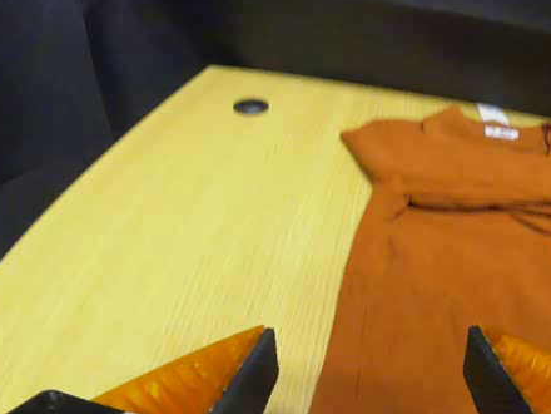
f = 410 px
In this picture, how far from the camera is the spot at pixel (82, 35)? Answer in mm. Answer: 610 millimetres
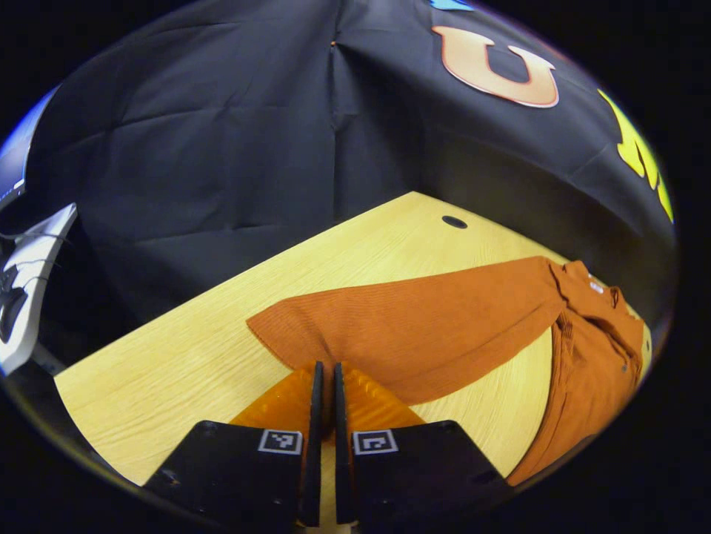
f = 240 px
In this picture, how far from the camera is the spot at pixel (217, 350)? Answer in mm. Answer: 138 millimetres
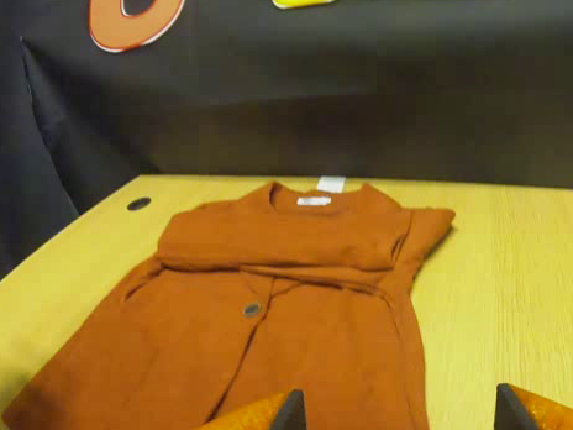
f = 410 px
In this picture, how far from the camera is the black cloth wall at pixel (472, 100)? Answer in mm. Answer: 521 millimetres
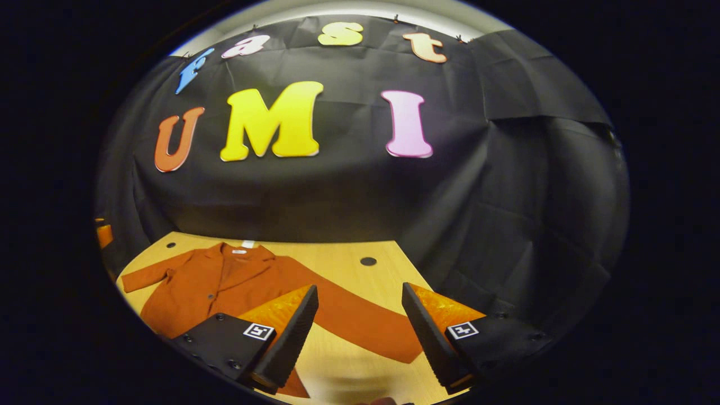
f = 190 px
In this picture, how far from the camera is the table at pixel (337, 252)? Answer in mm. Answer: 608 millimetres
